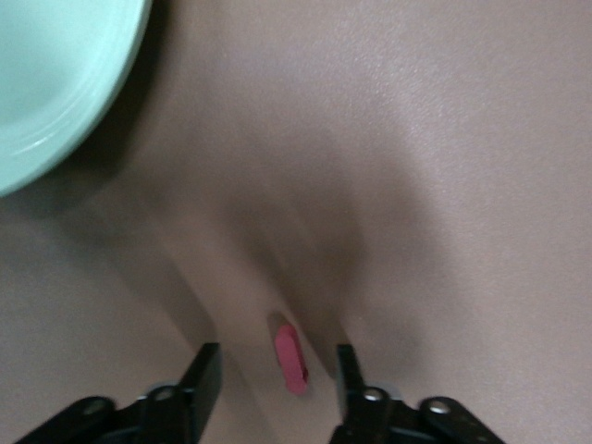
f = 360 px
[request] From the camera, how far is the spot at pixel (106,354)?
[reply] It's about 6.6 inches away.
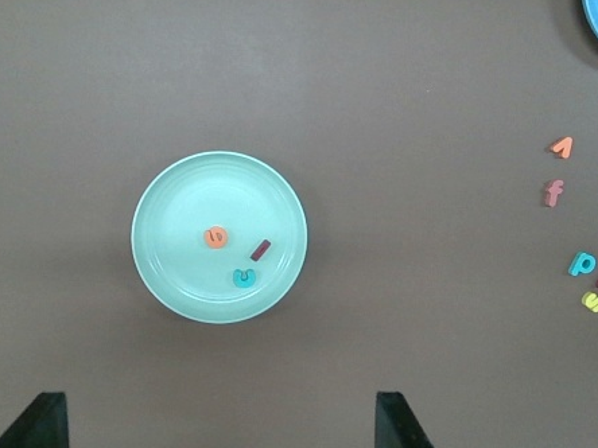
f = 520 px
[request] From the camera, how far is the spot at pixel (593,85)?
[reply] It's about 25.6 inches away.
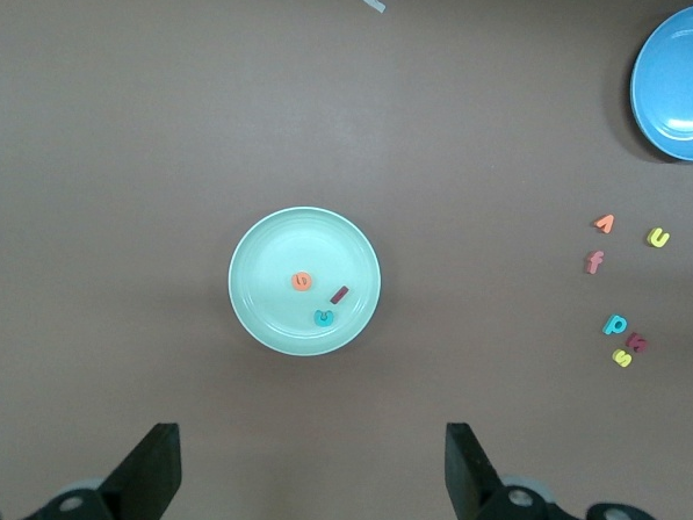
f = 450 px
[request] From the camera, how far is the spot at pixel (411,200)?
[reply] It's about 24.0 inches away.
